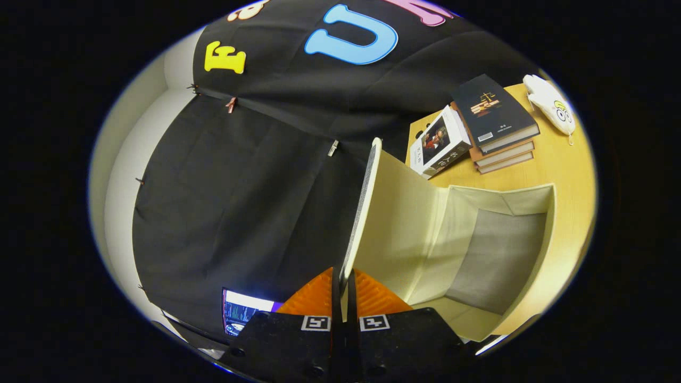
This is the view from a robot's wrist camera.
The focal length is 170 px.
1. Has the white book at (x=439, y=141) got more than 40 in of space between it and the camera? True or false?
false
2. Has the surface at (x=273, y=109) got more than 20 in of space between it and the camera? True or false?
true
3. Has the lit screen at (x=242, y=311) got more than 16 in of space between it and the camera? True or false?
true
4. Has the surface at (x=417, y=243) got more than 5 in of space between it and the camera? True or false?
true
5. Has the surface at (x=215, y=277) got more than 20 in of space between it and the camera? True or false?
true
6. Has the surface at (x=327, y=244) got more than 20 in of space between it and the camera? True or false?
true
